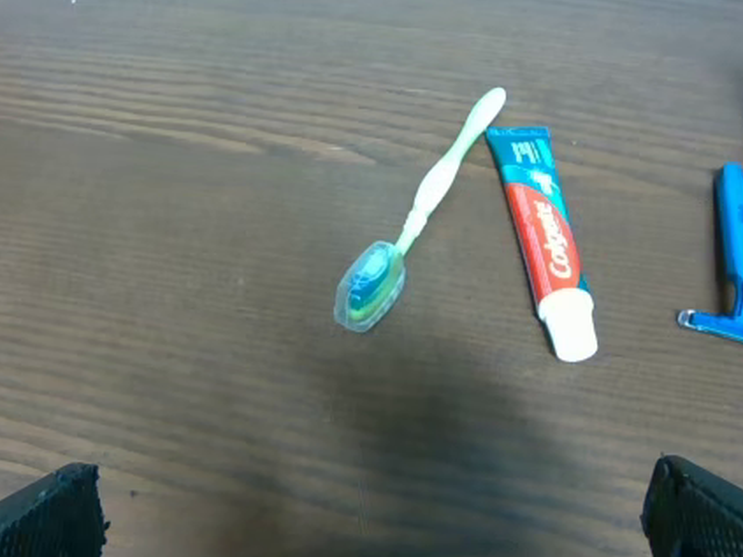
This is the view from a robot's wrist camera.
How far must the fingertips go to be at the toothbrush seen at (371, 285)? No need to be exact.
14 centimetres
Estimate the left/right move needed to align the gripper with the blue Gillette razor seen at (735, 325). No need to be exact.
15 centimetres to the right
In the direction the gripper is pointing, how far off is the blue Gillette razor seen at (735, 325)? No need to be exact.
13 centimetres
